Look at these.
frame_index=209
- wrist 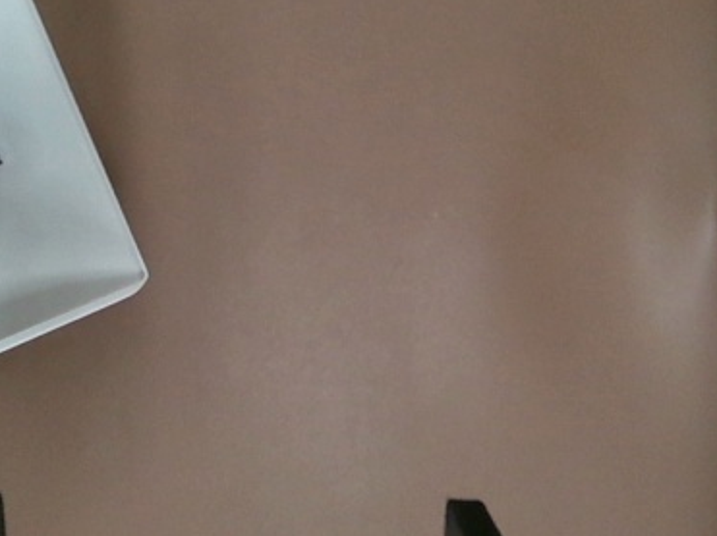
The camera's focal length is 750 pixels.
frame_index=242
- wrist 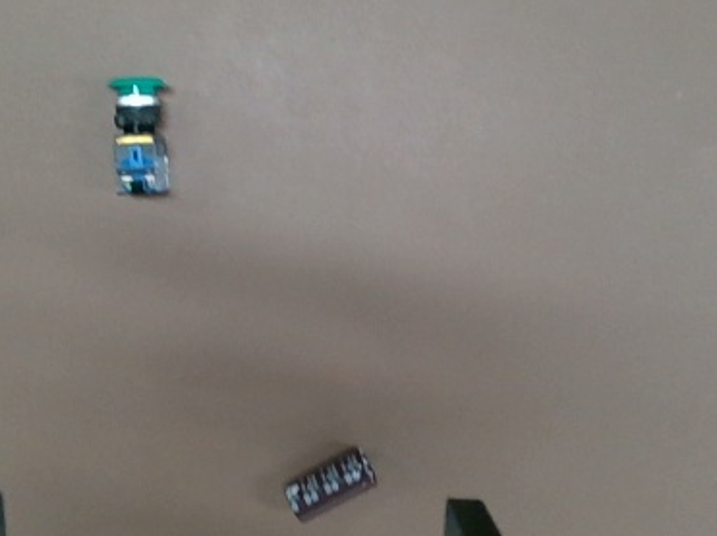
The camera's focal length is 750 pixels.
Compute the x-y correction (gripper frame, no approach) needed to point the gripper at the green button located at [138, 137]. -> Left by 8.0cm; up by 9.2cm.
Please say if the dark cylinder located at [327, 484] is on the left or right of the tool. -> Right.
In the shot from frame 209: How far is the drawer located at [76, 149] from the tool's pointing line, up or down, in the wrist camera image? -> Up by 8.3cm.
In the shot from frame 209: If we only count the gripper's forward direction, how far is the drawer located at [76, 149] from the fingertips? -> 23.0cm.
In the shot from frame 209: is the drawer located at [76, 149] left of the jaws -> Yes.
